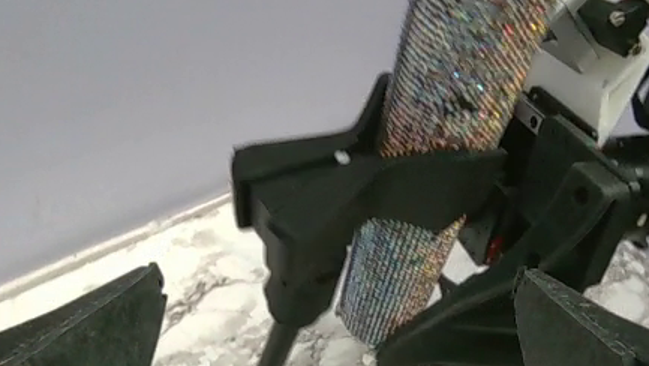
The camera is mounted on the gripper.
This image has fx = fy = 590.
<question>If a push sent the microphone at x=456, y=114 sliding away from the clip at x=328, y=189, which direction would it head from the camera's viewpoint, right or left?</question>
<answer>right</answer>
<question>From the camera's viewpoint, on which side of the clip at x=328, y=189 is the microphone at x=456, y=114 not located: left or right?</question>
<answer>left</answer>
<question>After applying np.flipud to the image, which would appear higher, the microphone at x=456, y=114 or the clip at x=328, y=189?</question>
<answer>the clip</answer>
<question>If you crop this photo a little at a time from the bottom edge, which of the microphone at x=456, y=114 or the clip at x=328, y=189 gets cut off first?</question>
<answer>the clip</answer>
